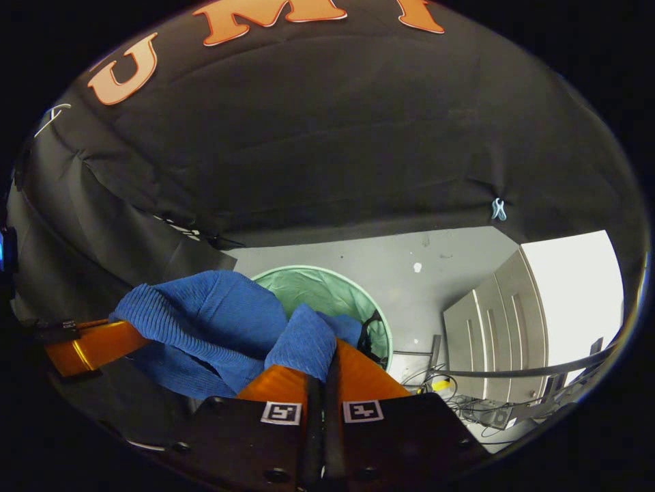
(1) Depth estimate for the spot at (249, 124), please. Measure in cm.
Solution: 50.3 cm.
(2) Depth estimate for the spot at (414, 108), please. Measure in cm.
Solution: 52.6 cm.
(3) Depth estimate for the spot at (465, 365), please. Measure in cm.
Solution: 50.2 cm.
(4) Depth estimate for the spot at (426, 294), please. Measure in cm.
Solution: 91.0 cm.
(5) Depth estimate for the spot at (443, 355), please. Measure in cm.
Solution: 70.5 cm.
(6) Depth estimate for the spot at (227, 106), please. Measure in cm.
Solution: 42.8 cm.
